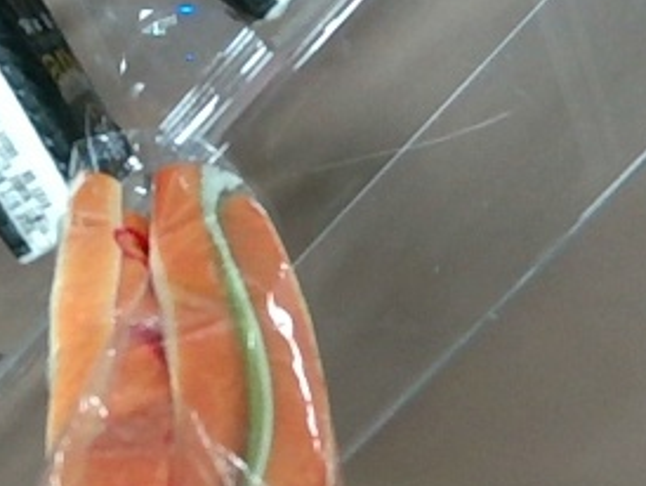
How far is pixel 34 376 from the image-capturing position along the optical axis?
0.355m

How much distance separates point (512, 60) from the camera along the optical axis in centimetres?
35.1

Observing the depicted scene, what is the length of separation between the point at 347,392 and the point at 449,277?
0.064 m

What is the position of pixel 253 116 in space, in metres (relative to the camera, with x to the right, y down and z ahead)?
(-0.027, -0.048, 0.347)

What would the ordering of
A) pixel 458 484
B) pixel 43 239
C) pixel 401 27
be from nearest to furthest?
pixel 43 239
pixel 401 27
pixel 458 484

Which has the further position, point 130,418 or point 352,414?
point 352,414

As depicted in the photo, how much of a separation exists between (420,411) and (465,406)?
0.062ft

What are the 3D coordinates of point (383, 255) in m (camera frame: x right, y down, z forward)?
(0.023, 0.005, 0.365)

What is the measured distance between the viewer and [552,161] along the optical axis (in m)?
0.363

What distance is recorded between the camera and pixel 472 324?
378 mm

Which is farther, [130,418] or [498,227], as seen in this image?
[498,227]

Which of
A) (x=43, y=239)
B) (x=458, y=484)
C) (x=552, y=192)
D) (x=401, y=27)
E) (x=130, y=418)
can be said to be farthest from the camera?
(x=458, y=484)

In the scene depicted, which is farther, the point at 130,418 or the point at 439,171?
the point at 439,171

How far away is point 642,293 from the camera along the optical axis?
0.383m

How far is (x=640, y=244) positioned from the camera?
377 millimetres

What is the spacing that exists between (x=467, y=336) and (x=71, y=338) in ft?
0.818

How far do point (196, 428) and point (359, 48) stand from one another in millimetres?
236

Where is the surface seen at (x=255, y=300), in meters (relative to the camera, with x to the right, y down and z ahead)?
(-0.012, 0.010, 0.155)

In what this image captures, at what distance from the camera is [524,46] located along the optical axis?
351 millimetres

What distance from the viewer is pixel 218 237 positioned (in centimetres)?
16.9

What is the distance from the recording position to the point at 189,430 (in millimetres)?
133

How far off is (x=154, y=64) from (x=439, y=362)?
0.546ft

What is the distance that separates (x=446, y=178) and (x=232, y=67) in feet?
0.308
